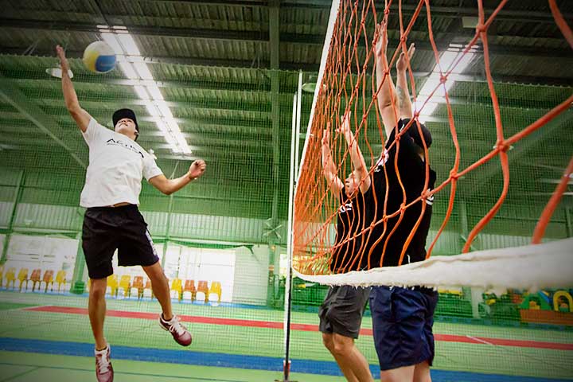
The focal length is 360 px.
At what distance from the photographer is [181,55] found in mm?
6887

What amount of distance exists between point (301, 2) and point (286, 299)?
456 cm

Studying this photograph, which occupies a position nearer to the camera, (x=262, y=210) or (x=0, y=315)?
(x=0, y=315)

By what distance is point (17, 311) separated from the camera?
6.12 metres

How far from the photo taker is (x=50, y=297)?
9180 millimetres

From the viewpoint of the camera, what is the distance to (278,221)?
398 inches

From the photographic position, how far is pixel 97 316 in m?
2.35

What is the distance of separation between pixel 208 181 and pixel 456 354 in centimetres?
576

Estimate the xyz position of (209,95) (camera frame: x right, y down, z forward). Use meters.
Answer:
(-1.69, -2.11, 7.86)

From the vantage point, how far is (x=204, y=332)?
562 cm

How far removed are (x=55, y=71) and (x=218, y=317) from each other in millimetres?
5738

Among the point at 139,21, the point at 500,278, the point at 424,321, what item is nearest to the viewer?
the point at 500,278

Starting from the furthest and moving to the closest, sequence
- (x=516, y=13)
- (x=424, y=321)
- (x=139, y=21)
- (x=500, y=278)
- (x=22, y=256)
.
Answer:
(x=22, y=256)
(x=139, y=21)
(x=516, y=13)
(x=424, y=321)
(x=500, y=278)

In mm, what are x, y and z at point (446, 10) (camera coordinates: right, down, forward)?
(2303, -2602, 5160)

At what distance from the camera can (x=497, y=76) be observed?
22.2ft

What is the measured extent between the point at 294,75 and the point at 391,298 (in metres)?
6.30

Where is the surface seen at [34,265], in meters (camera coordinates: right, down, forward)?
(-8.18, 2.42, 11.62)

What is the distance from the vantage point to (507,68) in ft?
21.6

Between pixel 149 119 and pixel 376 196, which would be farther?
pixel 149 119

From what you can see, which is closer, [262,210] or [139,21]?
[139,21]

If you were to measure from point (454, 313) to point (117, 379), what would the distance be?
8252 millimetres

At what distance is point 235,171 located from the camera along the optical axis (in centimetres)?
754

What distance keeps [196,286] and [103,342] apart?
8528 millimetres
